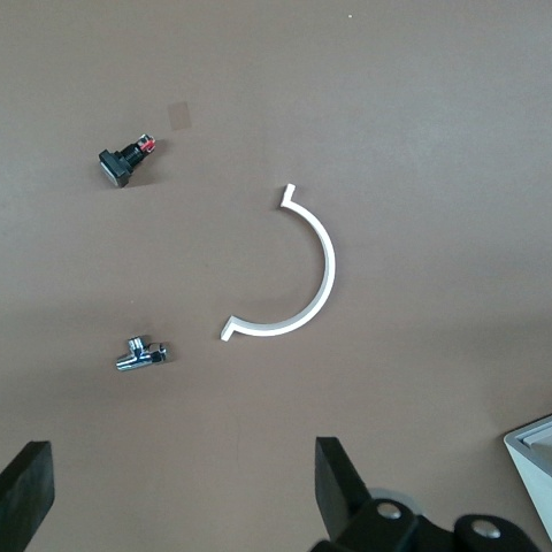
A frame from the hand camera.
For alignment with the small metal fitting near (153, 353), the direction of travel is left.
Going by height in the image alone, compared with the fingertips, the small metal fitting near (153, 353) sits higher.
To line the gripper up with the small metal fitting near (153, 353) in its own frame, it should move 63 mm left and 57 mm down.
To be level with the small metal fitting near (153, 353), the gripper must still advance 365 mm.
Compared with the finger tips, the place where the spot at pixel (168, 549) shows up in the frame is lower.
